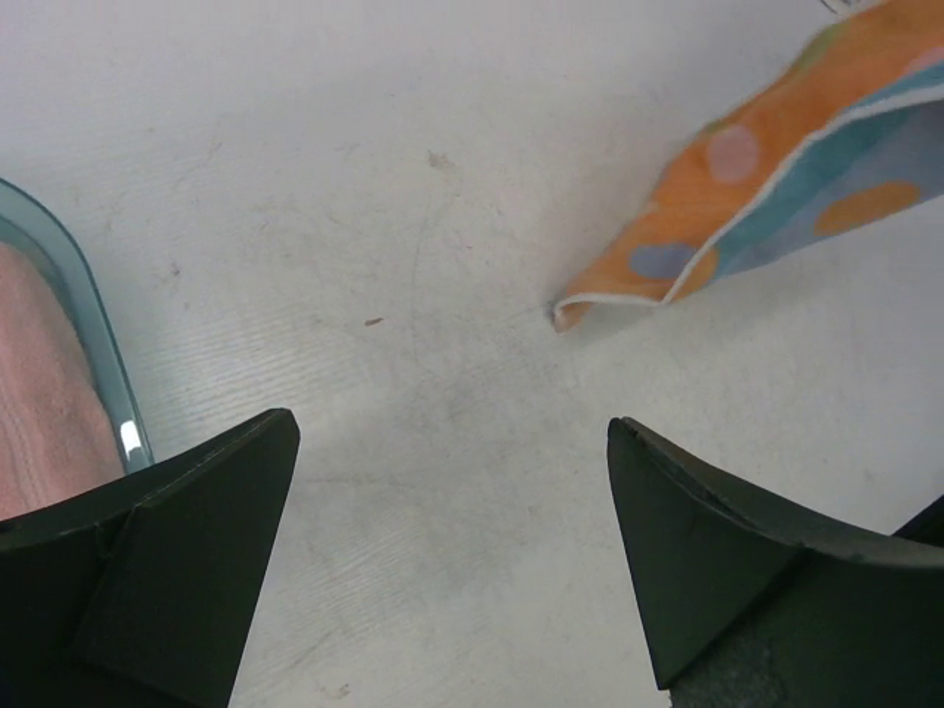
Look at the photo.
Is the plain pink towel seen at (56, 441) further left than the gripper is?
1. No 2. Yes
2
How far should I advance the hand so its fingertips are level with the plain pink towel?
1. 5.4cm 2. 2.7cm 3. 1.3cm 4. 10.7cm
1
